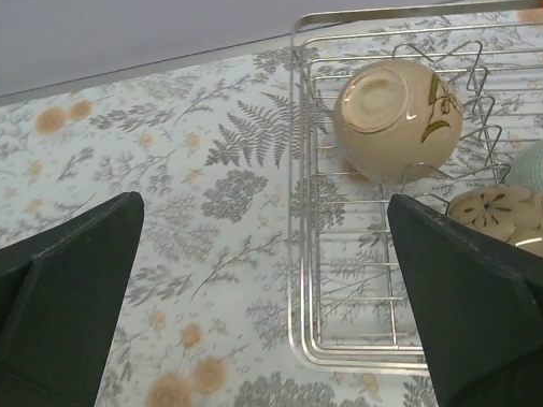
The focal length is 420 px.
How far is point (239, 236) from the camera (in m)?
0.433
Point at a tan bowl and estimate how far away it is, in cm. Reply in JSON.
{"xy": [398, 114], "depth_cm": 33.9}
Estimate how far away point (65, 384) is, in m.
0.095
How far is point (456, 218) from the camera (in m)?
0.314
